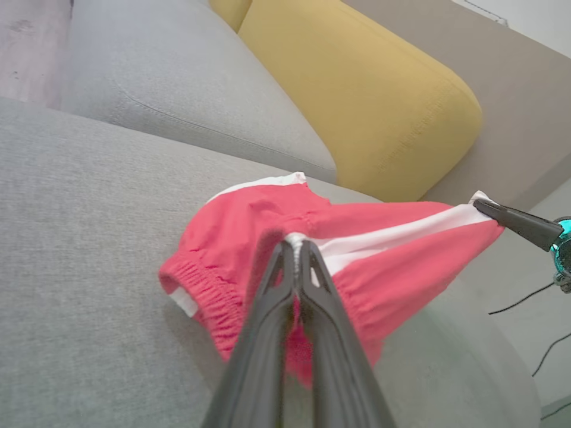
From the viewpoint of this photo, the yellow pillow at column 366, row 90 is 80.2 centimeters away.
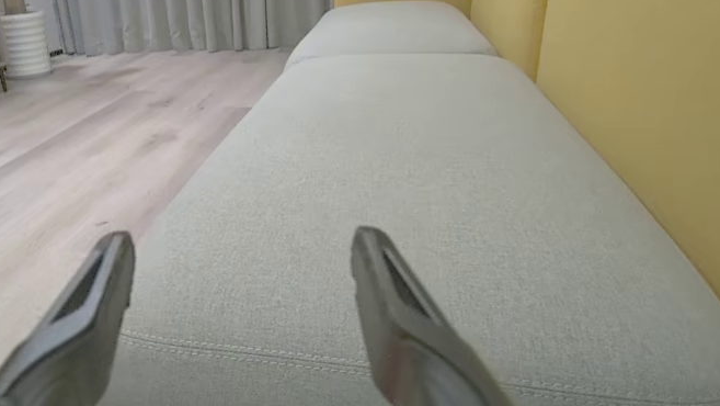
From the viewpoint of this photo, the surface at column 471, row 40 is 155.2 centimeters away.
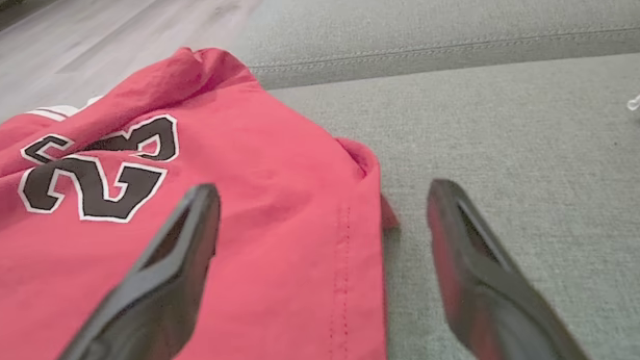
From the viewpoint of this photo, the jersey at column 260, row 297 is 20.9 centimeters away.
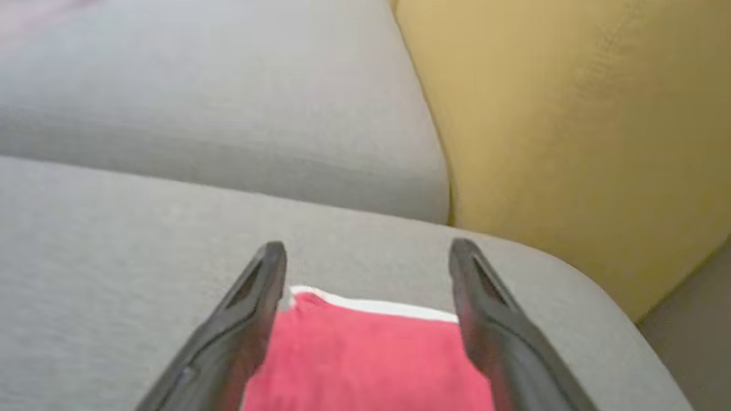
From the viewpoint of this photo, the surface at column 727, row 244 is 46.9 centimeters away.
